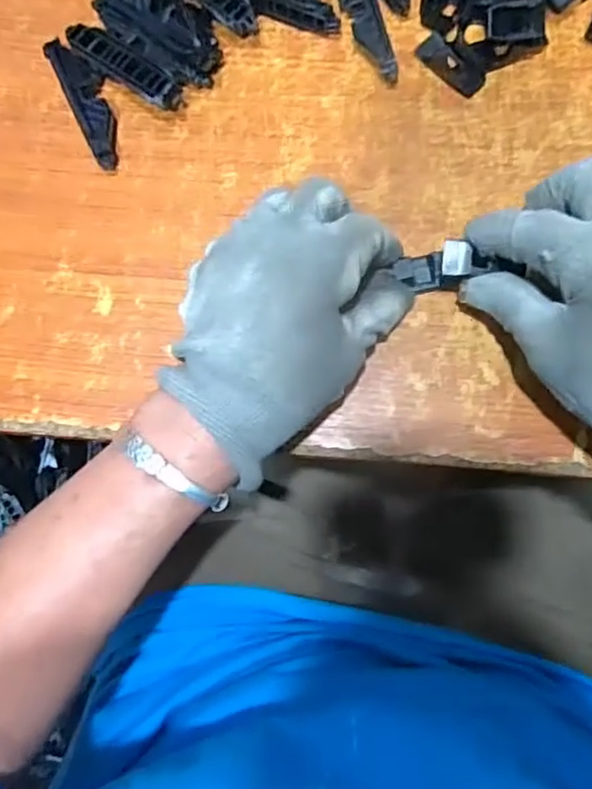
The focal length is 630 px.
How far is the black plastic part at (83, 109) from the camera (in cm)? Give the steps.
Opposite edges: (55, 38), (117, 167)
Real size ~ 8.0 cm
Size in pixels = sqrt((117 - 55)**2 + (167 - 38)**2) = 143 px
Depth = focal length * real size / size in pixels = 630 * 8.0 / 143 = 35.2 cm
